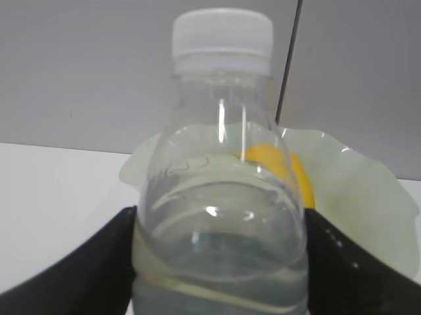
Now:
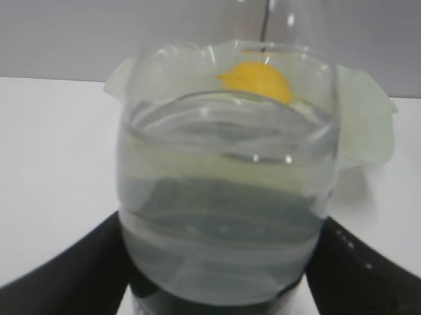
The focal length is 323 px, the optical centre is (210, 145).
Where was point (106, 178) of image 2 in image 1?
hidden
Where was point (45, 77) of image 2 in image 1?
[66, 144]
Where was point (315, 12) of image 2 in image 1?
[332, 96]
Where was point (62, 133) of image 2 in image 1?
[77, 209]
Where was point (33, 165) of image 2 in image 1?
[45, 246]
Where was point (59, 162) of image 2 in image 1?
[71, 244]
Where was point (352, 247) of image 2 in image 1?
on the gripper
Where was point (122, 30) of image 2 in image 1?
[145, 105]
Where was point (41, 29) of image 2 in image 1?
[68, 101]
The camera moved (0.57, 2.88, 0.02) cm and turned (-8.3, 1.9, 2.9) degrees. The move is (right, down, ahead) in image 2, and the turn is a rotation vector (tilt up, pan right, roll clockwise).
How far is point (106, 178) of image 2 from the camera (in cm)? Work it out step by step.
Match in image 1: hidden, so can't triangulate
Depth by eye ≈ 22.1 cm
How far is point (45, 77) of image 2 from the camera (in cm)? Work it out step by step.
Match in image 1: (66, 144)
Lens distortion: small
Corrected for the turn = (66, 144) rotated by (8.3, -1.9, -2.9) degrees = (50, 104)
Parallax in y = 104 - 77 = 27 px
Pixels from centre = 104 - 145 = -41 px
Depth = (focal length × move down - pixels from centre × move ahead) / parallax = (323 × 2.88 - (-41) × 0.02) / 27 = (930.24 - (-0.82)) / 27 = 931.06 / 27 = 34.5 cm
